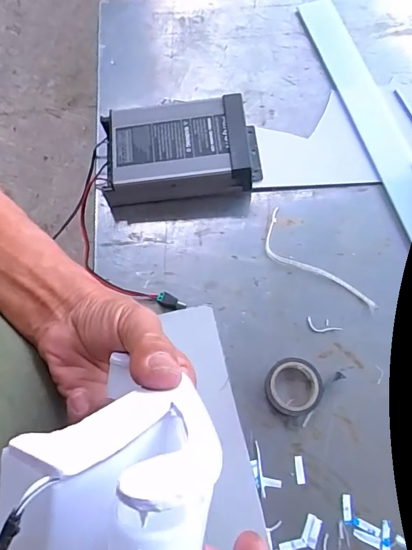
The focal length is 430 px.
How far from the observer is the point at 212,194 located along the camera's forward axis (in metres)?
0.528

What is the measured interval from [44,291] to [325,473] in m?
0.325

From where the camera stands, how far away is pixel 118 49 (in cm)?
61.8

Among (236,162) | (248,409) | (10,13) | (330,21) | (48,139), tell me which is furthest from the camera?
(10,13)

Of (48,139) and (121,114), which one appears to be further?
(48,139)

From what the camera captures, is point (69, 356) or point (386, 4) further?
point (386, 4)

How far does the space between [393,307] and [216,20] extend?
48.7 centimetres

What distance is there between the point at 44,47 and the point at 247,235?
1574mm

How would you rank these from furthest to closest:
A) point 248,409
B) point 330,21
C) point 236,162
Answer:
point 330,21 > point 236,162 > point 248,409

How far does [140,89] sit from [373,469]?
0.549 m

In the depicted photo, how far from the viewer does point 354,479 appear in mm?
418

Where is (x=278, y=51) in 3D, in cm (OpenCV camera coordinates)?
(10.3, -31.8, 60.6)

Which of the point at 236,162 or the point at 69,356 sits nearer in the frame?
the point at 69,356

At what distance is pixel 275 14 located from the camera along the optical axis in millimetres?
635

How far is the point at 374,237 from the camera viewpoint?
0.504 m

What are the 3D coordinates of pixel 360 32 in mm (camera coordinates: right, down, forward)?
(224, -350, 616)

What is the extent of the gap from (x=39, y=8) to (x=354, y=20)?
161.3 cm

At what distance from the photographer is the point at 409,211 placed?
1.674 feet

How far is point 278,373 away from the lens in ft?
1.428

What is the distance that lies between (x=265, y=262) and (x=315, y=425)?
0.607ft

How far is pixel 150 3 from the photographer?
64.5cm

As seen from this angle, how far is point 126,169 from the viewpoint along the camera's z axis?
1.619 ft

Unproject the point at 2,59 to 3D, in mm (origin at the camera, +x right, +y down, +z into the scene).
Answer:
(-792, -835, 1654)
